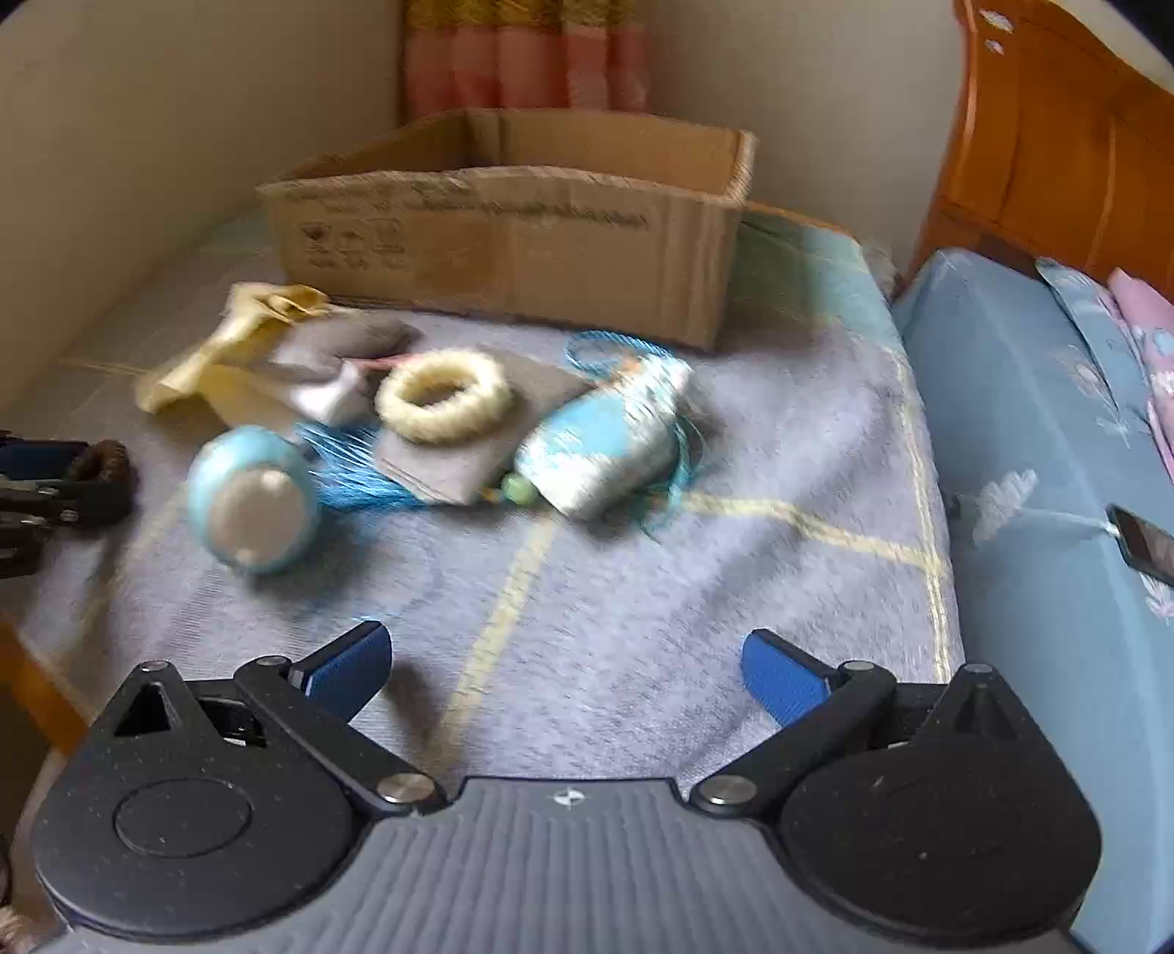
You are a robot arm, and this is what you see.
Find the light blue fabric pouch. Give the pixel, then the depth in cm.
(608,439), 18 cm
